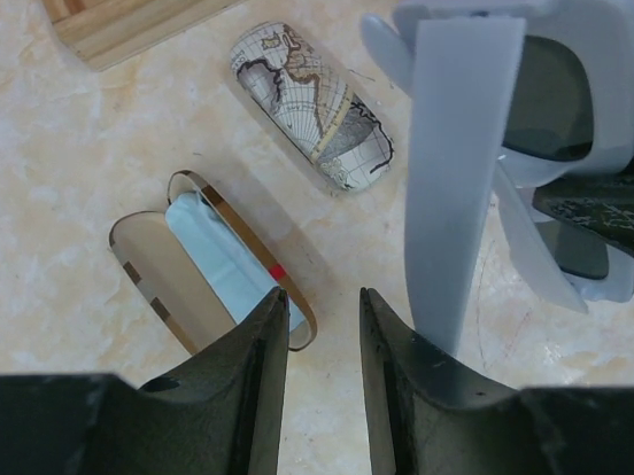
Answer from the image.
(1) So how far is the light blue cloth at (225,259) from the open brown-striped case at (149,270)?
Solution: 56 mm.
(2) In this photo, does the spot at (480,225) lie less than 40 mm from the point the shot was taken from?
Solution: No.
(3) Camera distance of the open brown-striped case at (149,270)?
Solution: 324 mm.
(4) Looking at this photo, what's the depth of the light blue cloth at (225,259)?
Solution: 348 mm.
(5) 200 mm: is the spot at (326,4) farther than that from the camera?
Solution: Yes.
